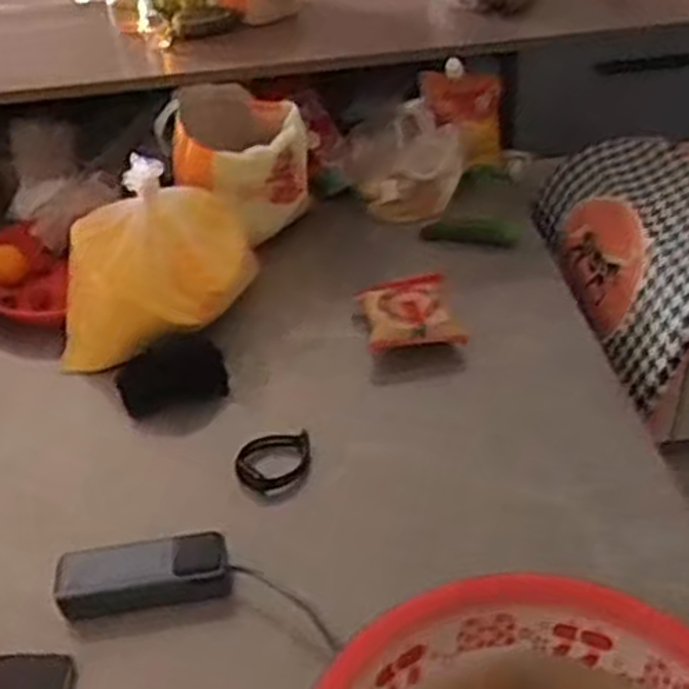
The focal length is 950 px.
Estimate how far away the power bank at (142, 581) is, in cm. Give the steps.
Edges: (52, 590), (230, 562)
Actual size ≈ 17.4 cm
Apparent size = √((230 - 52)² + (590 - 562)²) = 180 px
Depth = focal length × actual size / apparent size = 950 × 17.4 / 180 = 91.8 cm
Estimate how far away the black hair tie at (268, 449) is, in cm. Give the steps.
Edges: (234, 462), (311, 462)
Actual size ≈ 8.5 cm
Apparent size = 311 - 234 = 77 px
Depth = focal length × actual size / apparent size = 950 × 8.5 / 77 = 104.9 cm
